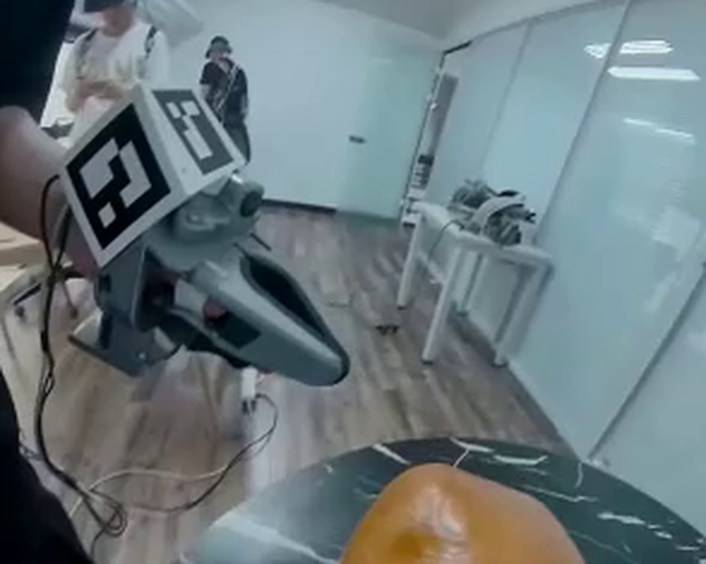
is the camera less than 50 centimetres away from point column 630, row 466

nope

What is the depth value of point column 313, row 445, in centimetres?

Looks like 137.2 centimetres.

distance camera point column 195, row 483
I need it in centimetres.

Depth: 114.3 centimetres.

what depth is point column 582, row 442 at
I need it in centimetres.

I'd say 142.1 centimetres.

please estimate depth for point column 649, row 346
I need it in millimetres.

About 1170 millimetres from the camera.

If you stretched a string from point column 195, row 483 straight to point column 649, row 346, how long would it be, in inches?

approx 72.9 inches

